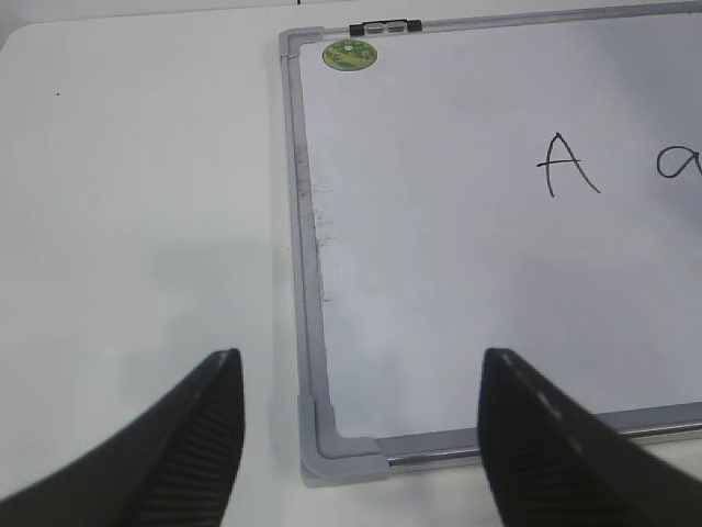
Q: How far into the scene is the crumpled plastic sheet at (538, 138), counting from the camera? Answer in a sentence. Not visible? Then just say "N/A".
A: N/A
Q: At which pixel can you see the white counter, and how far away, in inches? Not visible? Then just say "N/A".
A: (133, 198), 16.7 inches
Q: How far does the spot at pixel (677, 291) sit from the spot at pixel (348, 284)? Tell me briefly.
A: Best guess: 8.5 inches.
